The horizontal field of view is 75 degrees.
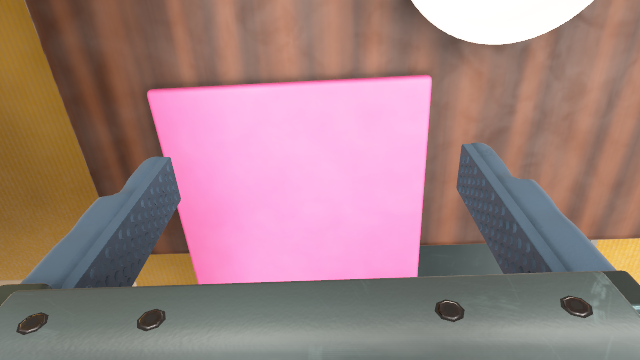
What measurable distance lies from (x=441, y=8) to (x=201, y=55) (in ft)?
0.73

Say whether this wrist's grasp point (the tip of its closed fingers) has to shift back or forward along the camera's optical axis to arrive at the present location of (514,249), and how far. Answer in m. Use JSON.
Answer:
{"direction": "back", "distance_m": 0.050}

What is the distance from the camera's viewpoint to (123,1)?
14.85 inches

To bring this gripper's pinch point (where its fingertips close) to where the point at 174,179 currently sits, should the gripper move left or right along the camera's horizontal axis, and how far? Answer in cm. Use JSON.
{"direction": "left", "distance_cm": 5.6}

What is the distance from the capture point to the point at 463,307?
0.229 feet

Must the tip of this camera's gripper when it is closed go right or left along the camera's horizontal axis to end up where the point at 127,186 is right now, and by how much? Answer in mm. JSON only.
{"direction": "left", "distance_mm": 64}

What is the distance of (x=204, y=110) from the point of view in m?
0.41

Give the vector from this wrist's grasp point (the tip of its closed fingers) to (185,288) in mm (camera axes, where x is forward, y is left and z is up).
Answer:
(-87, 23, -23)

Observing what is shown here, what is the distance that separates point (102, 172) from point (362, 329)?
0.47 m

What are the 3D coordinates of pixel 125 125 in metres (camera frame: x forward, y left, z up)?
(0.437, 0.205, 0.057)

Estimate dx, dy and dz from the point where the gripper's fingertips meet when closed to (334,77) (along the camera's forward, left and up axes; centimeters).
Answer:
(24.4, -1.6, 9.8)

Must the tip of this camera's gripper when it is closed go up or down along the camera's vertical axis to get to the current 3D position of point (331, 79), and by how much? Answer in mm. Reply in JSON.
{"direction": "up", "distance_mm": 96}

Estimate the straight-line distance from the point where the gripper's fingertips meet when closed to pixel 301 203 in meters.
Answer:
0.30

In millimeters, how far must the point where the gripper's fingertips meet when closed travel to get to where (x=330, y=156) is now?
274

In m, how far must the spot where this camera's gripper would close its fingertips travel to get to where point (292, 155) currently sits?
0.28

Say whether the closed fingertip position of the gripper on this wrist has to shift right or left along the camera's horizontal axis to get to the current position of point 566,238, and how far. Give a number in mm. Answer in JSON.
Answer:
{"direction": "right", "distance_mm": 63}

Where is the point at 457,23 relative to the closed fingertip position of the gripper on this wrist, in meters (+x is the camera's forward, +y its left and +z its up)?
(0.181, -0.116, 0.127)

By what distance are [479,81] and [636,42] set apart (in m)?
0.14

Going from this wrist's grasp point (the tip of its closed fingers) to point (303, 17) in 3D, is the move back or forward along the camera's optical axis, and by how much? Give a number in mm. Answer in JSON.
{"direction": "forward", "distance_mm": 217}

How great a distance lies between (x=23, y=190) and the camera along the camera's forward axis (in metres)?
0.96
